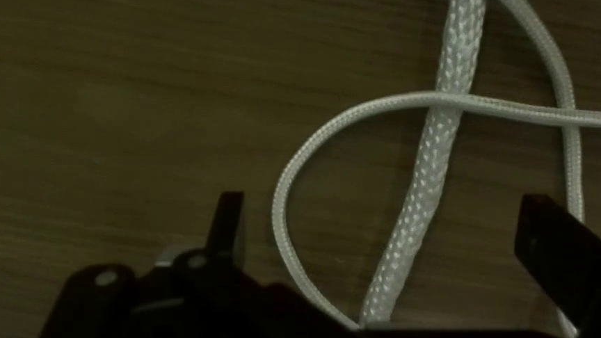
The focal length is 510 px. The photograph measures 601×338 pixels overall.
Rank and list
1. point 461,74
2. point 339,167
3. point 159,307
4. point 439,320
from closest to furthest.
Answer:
point 159,307, point 461,74, point 339,167, point 439,320

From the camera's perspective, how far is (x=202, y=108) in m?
0.211

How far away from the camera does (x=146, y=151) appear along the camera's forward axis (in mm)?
217

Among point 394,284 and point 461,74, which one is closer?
point 461,74

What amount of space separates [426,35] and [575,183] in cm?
9.1

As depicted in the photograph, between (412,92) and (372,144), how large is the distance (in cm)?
2.8

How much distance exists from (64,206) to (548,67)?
0.211 m

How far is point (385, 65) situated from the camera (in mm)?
207

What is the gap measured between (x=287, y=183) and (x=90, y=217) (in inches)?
3.52

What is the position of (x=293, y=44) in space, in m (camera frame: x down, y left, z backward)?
(-0.050, 0.003, -0.204)

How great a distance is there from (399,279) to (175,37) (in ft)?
0.467

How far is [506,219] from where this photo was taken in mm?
232

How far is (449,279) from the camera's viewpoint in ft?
0.794

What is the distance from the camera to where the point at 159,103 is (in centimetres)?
21.0

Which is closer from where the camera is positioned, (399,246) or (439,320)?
(399,246)

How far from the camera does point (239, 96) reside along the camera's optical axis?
21.0cm

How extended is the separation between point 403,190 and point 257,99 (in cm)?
7.5

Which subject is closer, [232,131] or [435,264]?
[232,131]

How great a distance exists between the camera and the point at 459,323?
0.250 m

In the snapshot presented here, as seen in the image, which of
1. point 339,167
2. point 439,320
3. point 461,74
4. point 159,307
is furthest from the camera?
point 439,320

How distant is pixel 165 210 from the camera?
8.89 inches

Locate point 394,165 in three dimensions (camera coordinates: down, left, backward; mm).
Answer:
(-2, -41, -222)

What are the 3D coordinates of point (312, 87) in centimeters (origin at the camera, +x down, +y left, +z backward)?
(-3.4, -0.5, -20.9)
